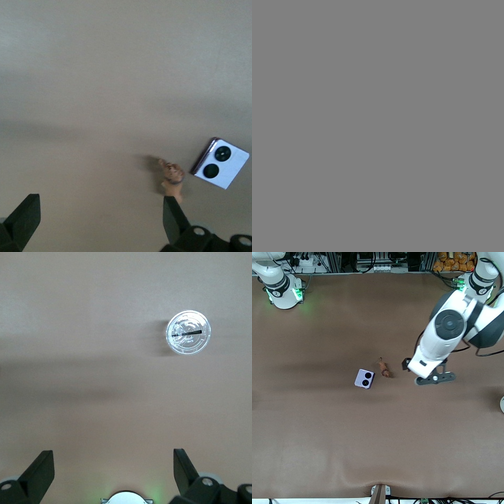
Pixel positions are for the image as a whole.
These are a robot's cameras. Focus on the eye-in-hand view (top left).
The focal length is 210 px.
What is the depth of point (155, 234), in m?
0.46
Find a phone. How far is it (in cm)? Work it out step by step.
Pixel: (220, 163)
Opposite edges: (207, 181), (232, 144)
Apparent size = √((232 - 207)² + (181 - 144)²) = 45 px
Actual size ≈ 8.6 cm
Distance = focal length · actual size / apparent size = 210 · 8.6 / 45 = 40.1 cm
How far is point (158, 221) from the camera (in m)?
0.45
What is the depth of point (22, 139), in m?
0.40
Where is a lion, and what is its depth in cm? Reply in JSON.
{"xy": [173, 175], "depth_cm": 34.8}
